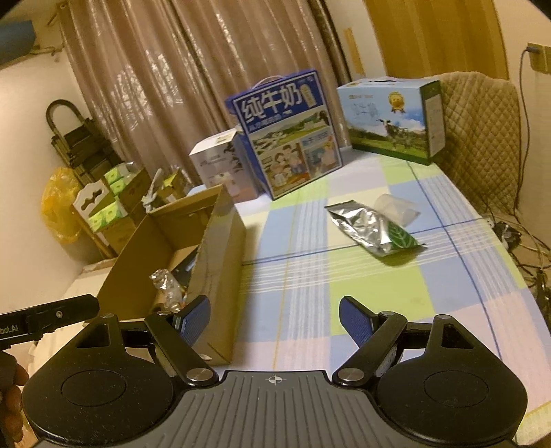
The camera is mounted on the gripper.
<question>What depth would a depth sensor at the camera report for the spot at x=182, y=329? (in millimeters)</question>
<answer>92 millimeters</answer>
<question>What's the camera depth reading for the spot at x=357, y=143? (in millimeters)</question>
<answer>719 millimeters</answer>
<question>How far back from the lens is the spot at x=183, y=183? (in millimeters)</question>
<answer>1332 millimeters</answer>
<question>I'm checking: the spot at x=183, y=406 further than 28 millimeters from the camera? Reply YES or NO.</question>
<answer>YES</answer>
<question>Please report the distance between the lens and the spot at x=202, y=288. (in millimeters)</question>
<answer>329 millimeters</answer>
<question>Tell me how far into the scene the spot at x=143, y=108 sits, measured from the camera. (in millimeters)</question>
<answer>1523 millimeters</answer>
